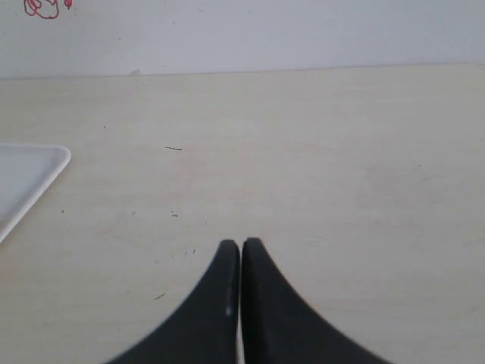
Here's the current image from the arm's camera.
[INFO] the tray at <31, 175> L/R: Left.
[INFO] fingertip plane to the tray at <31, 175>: 12 in.
